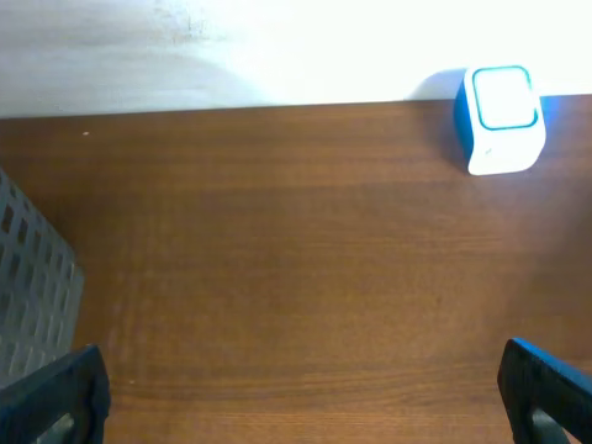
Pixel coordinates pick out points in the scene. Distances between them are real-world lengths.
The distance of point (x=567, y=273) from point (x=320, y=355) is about 309 millimeters.
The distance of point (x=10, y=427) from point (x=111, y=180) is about 563 millimeters.
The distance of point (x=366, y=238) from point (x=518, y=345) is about 421 millimeters.
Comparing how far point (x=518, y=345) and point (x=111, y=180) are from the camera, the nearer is point (x=518, y=345).
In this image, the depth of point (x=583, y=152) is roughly 543 millimeters.
